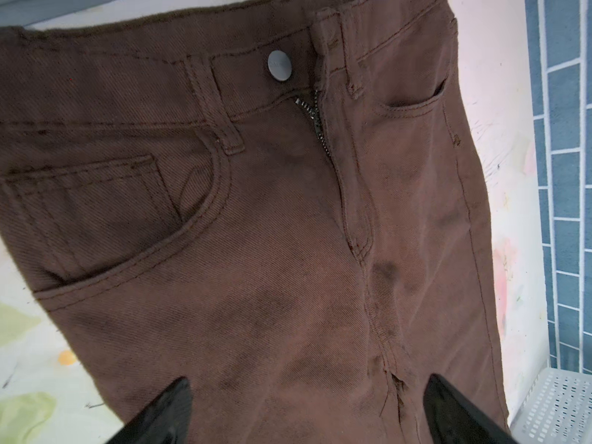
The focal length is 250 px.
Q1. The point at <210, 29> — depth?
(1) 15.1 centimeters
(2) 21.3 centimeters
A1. 1

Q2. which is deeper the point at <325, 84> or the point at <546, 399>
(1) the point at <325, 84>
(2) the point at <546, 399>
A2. 2

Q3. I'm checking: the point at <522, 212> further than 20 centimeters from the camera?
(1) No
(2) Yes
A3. 2

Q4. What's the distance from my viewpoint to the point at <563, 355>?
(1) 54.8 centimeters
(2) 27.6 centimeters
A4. 1

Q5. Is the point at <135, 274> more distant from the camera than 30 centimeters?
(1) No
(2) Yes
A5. 1

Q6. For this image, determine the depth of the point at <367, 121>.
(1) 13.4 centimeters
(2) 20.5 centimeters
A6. 2

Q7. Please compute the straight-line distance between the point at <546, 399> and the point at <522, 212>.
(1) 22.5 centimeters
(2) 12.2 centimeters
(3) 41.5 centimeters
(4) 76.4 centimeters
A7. 3

